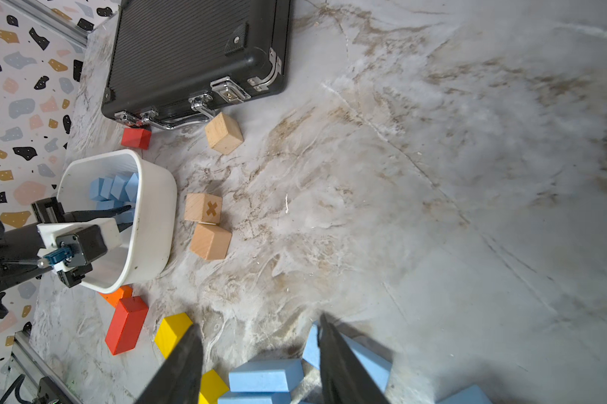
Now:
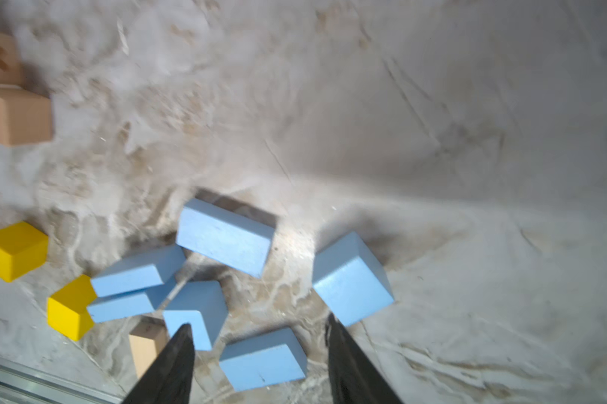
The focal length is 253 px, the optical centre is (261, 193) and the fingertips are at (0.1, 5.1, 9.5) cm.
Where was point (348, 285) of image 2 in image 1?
out of view
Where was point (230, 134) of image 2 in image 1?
[354, 274]
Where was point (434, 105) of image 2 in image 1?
[540, 276]
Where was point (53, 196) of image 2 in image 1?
[211, 297]
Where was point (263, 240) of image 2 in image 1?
[382, 371]
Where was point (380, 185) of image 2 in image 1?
[499, 341]
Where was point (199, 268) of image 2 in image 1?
[314, 389]
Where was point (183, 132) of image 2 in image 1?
[317, 267]
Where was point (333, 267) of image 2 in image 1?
out of view
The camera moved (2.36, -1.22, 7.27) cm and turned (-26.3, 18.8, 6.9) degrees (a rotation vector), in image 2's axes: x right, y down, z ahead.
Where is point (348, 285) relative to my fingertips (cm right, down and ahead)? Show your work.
Match in image 1: out of view, so can't triangulate
Depth by eye: about 13.0 cm
Right of the camera: about 4.5 cm
Down from the camera: about 4.4 cm
Offset = (right, down, depth) - fingertips = (4.5, 4.4, 13.0) - (0.1, 5.1, 9.5) = (4.4, -0.7, 3.5) cm
Would closing now pinch that exact spot? no
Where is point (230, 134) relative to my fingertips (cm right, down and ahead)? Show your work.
Match in image 1: (354, 274)
Lens distortion: small
Without the rotation = (354, 274) rotated by (26.3, -18.8, -6.9) degrees = (266, 147)
Disparity in x = 266 - 230 = 36 px
Pixels from centre = 266 - 261 = 5 px
Depth = (focal length * move right - pixels from centre * move ahead) / disparity = (253 * 2.36 - 5 * 7.27) / 36 = (597.08 - 36.35) / 36 = 560.73 / 36 = 15.6 cm
Right of the camera: about -1.9 cm
Down from the camera: about -3.4 cm
Offset = (right, down, depth) - fingertips = (-1.9, -3.4, 15.6) - (0.1, 5.1, 9.5) = (-2.0, -8.5, 6.1) cm
Would closing now pinch that exact spot? no
